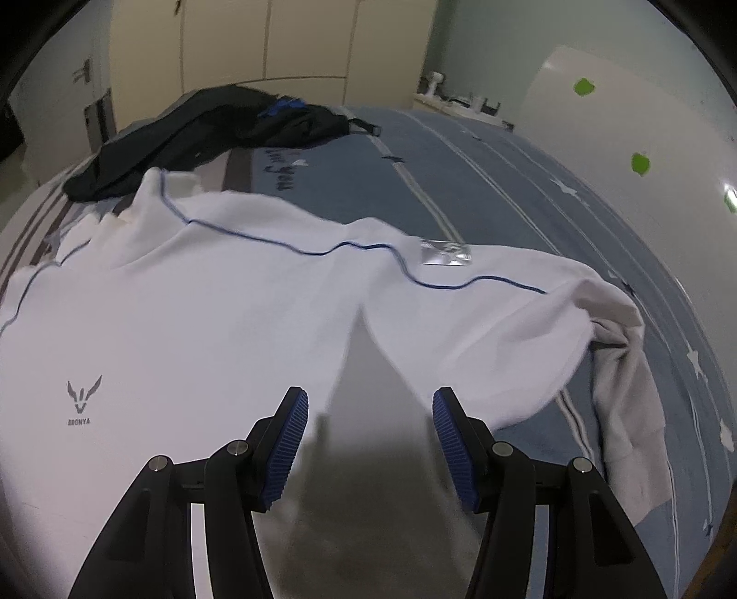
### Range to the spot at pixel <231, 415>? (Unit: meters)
0.150

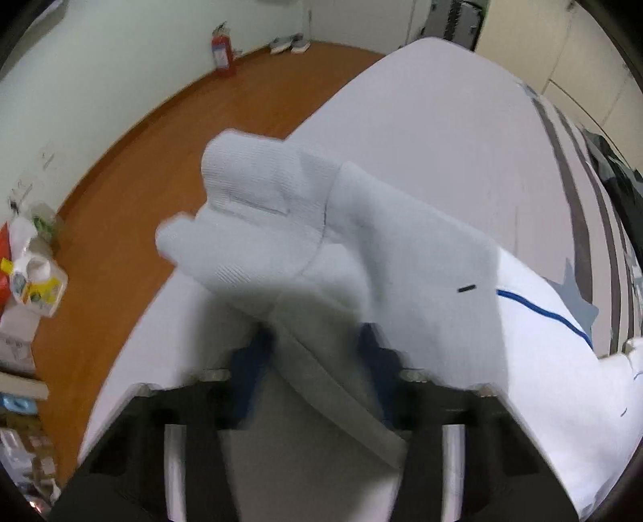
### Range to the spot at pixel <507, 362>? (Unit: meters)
0.100

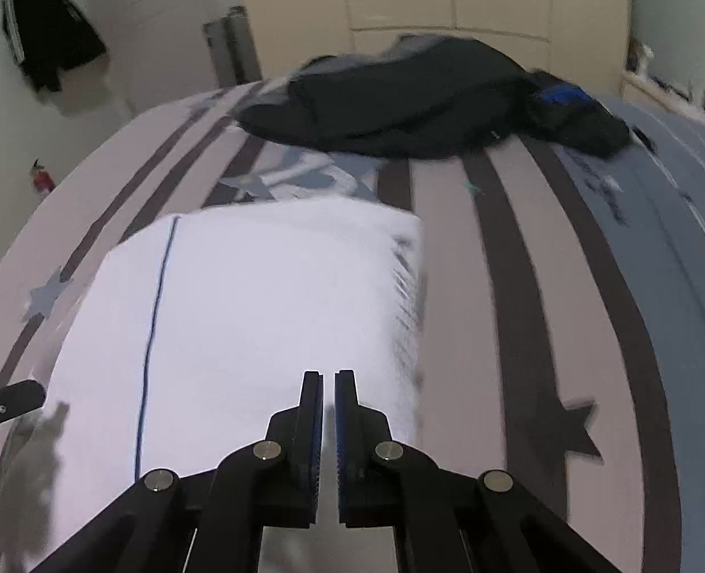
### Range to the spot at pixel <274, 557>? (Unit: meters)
0.141

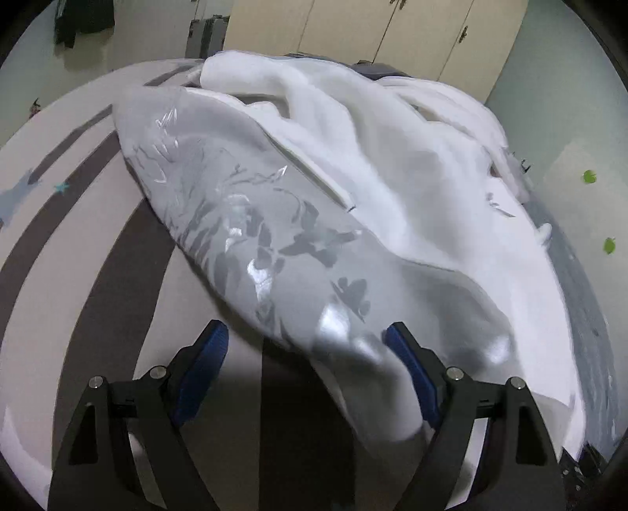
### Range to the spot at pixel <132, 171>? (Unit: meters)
0.151

